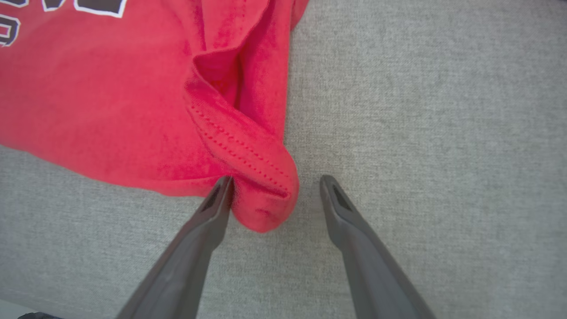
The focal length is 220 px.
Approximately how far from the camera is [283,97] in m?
0.10

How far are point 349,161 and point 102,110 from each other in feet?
0.43

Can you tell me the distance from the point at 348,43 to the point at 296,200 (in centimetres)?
8.2

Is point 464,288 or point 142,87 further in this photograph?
point 142,87

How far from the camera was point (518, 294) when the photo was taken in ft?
0.29

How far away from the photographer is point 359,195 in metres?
0.10

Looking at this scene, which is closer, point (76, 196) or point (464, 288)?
point (464, 288)

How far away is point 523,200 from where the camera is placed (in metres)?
0.09

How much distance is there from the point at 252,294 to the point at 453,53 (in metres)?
0.15

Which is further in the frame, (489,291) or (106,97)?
(106,97)

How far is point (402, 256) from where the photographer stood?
0.10m

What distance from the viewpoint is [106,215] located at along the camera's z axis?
0.367 ft

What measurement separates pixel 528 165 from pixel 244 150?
0.409 feet

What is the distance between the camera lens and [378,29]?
110mm

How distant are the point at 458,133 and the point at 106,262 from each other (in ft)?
0.61

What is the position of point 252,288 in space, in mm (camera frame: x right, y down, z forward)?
(-14, 60, 101)

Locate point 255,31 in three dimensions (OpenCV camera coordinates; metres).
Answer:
(-0.013, -0.061, 0.104)

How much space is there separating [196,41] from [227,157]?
0.06m

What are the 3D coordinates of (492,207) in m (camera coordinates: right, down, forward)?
(0.091, 0.021, 0.093)

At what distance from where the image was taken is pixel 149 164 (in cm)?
10.9

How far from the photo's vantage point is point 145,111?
0.11 m
